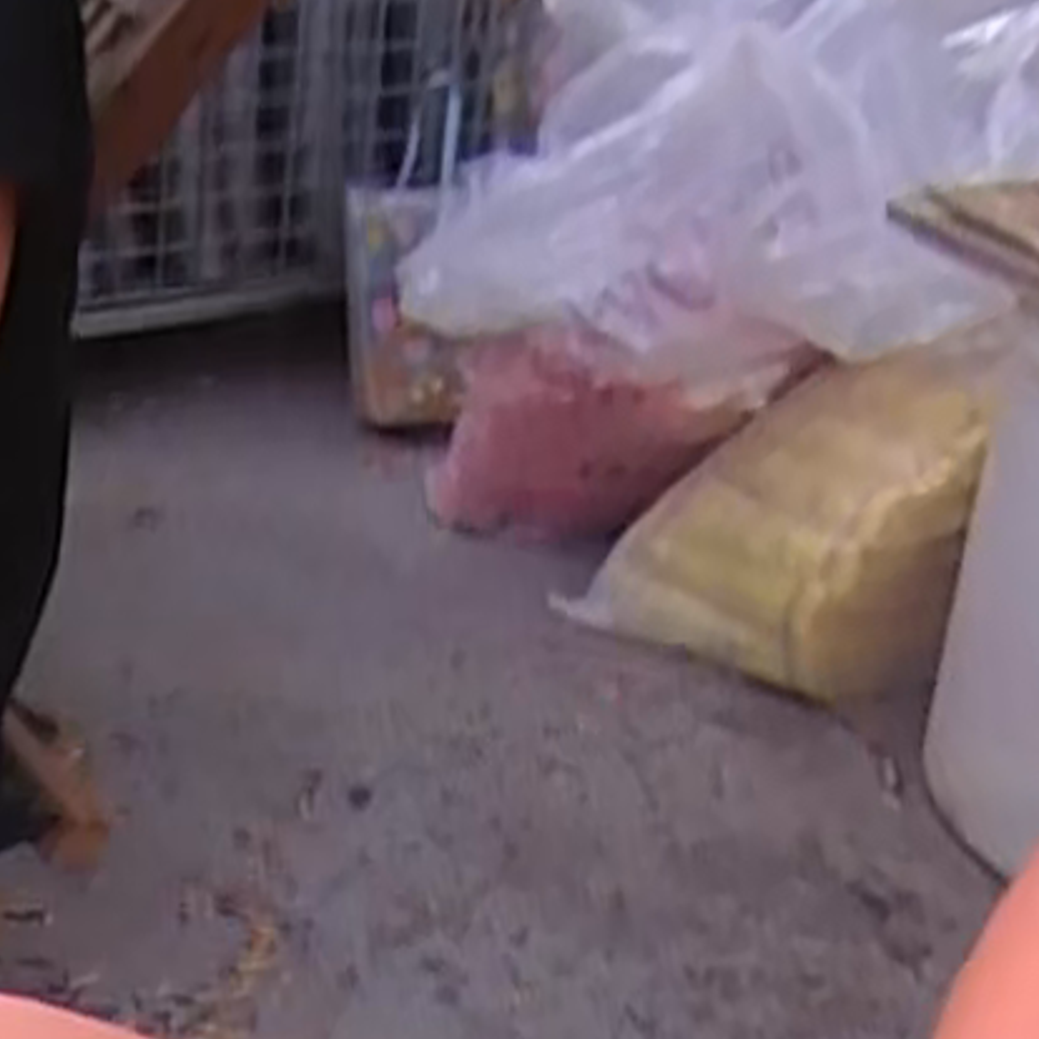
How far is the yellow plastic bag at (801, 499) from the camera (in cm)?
159.8
